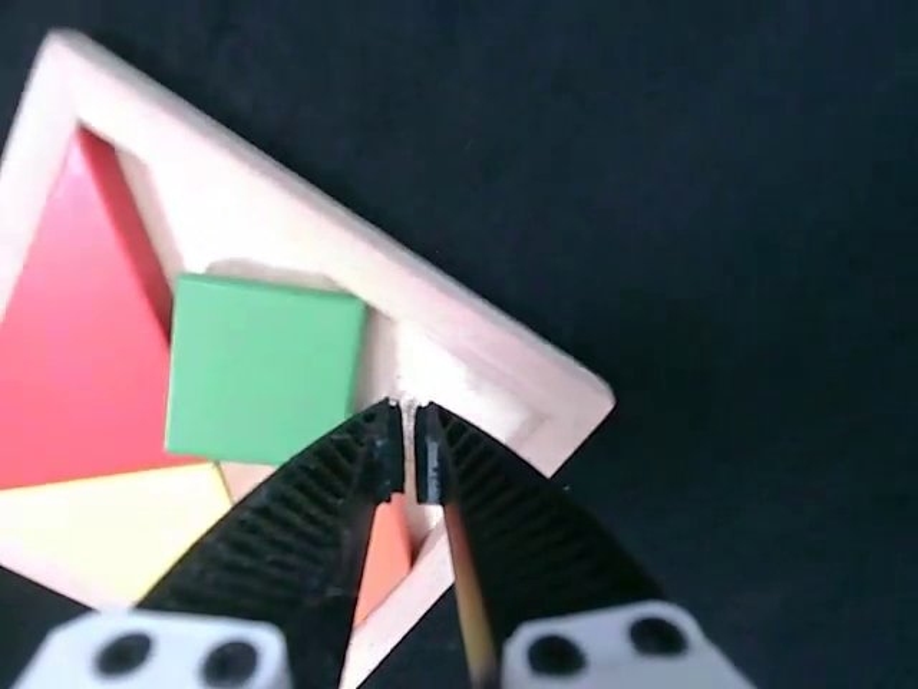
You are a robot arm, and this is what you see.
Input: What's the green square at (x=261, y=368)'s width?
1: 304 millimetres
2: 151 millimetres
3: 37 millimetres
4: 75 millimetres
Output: 3
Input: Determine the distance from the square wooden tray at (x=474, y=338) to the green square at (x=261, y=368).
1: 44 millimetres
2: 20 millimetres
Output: 1
